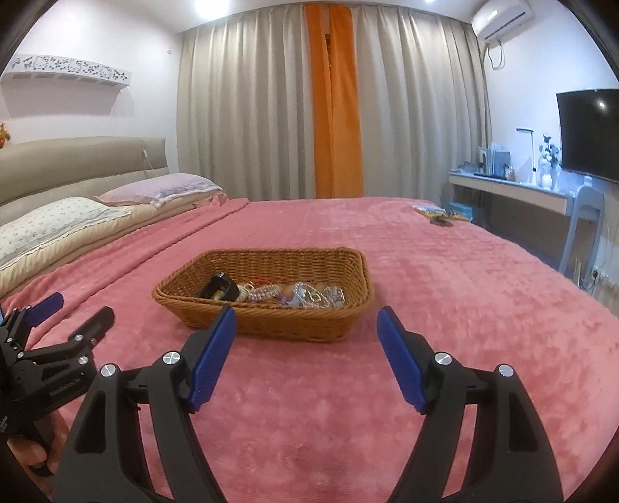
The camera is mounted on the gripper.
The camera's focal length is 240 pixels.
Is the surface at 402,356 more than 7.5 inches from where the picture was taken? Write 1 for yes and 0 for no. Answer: 0
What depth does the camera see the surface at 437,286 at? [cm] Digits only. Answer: 36.9
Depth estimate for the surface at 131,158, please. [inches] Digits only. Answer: 48.4
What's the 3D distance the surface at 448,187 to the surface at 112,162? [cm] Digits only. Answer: 270.6
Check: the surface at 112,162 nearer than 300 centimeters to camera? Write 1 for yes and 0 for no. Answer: 1
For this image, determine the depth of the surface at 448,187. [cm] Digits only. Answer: 190.3
